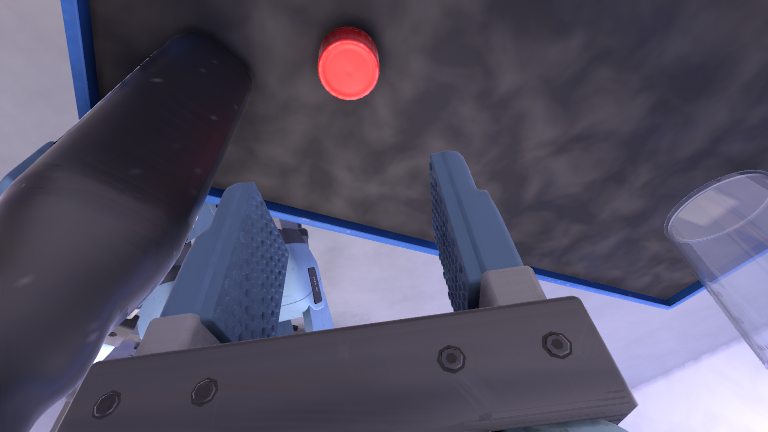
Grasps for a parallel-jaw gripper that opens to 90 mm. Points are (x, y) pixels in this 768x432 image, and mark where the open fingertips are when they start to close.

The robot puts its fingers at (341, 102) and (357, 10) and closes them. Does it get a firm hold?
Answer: Yes

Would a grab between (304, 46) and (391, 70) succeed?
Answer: Yes

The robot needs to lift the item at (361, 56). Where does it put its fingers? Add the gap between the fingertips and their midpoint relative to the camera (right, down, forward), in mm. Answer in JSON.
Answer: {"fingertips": [[301, 58], [394, 62]], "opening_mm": 61, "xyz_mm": [-23, -102, 232]}

